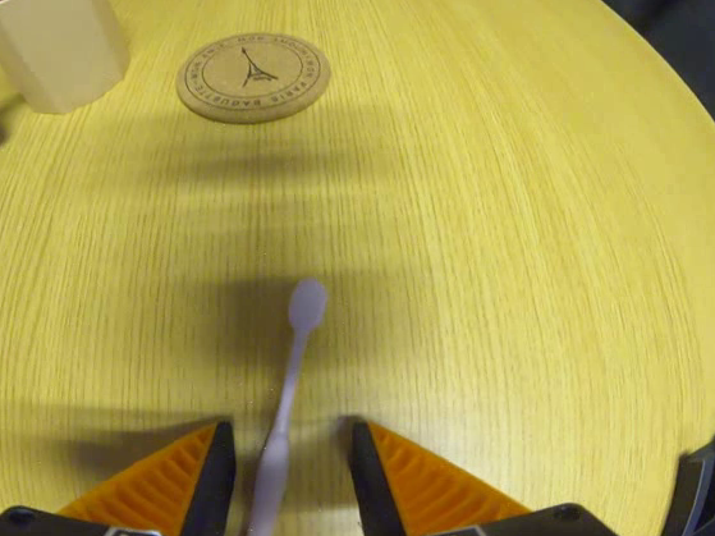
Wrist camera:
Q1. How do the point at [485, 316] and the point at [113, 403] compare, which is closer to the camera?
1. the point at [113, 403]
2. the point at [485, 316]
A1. 1. the point at [113, 403]

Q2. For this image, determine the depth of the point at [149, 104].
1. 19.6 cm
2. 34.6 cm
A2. 1. 19.6 cm

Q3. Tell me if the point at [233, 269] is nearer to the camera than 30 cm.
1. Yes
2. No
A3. 1. Yes

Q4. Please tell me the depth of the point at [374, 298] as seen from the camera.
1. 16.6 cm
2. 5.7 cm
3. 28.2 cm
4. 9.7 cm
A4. 1. 16.6 cm

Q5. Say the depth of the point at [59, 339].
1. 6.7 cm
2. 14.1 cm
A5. 2. 14.1 cm

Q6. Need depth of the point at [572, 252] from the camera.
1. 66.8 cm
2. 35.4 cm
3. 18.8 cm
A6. 3. 18.8 cm

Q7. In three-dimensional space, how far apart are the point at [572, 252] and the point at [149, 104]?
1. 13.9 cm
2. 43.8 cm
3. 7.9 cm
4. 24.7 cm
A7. 4. 24.7 cm

